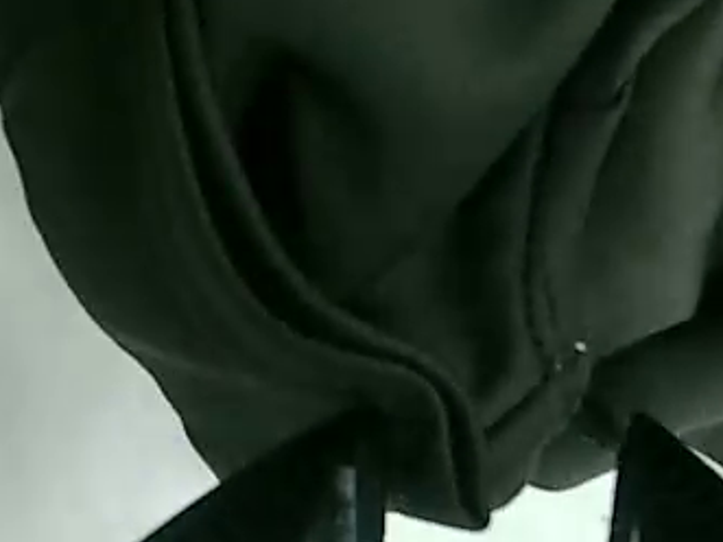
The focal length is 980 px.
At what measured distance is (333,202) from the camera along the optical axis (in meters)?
0.124

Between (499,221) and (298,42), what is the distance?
32mm

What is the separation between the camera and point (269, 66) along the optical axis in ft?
0.394

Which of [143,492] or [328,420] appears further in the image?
[143,492]

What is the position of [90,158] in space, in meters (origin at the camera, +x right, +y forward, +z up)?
(-0.033, 0.126, 0.014)

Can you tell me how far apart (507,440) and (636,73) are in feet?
0.165

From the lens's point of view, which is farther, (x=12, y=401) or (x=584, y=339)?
(x=12, y=401)

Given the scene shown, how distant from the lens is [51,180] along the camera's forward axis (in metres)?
0.128

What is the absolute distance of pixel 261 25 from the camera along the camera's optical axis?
0.382 ft

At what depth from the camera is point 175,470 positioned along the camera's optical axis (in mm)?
163

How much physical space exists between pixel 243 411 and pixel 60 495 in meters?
0.047

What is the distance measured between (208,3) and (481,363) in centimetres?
5.6

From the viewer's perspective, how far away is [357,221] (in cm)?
12.3

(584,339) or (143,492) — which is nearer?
(584,339)

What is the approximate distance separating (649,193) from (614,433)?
34 mm

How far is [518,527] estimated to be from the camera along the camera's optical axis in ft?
0.527

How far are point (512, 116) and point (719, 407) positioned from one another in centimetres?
4.8

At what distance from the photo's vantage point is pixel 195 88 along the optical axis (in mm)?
118

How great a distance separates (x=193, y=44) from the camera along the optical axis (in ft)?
0.386

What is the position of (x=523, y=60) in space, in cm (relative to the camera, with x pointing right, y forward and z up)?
(1.8, 11.2, 2.4)

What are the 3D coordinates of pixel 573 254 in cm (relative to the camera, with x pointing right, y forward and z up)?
(2.7, 12.4, 0.2)
